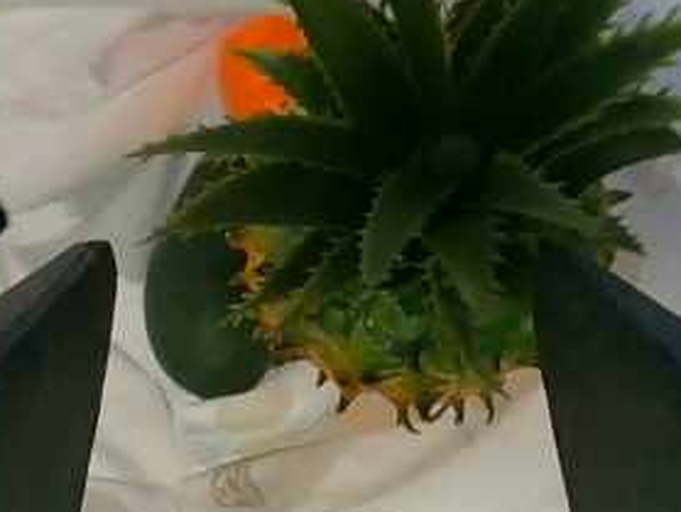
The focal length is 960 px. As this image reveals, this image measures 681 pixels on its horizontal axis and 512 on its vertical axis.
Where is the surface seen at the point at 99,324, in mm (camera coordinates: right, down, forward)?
(-35, 10, 140)

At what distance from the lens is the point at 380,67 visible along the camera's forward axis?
0.517 ft

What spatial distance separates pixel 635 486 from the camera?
10.5 centimetres

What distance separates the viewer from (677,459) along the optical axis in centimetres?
9.2

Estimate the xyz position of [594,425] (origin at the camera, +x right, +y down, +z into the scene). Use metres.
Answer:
(0.031, 0.020, 0.120)

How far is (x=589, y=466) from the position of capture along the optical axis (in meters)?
0.124

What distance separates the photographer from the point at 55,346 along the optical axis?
11.8 centimetres

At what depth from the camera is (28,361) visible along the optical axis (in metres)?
0.108

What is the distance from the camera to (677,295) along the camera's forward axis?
13.26 inches

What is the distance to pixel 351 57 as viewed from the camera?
15.7 centimetres
